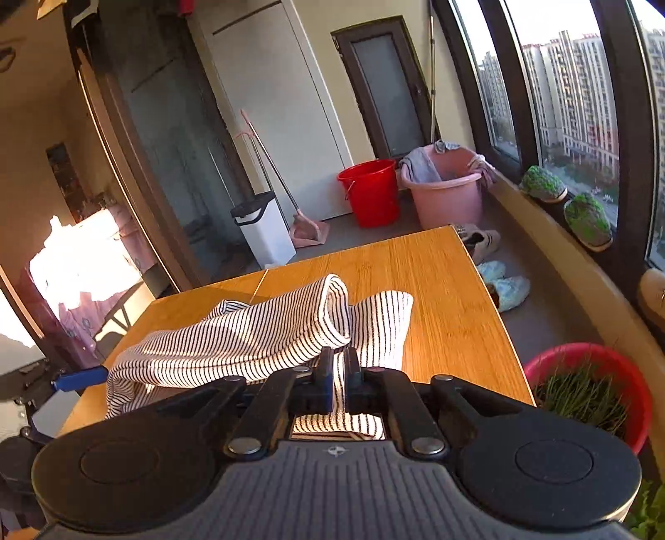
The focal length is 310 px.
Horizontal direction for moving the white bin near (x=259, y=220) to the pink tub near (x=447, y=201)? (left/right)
Right.
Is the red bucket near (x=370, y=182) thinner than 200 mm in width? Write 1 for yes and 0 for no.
0
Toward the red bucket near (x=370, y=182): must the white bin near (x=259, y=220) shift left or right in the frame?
Right.
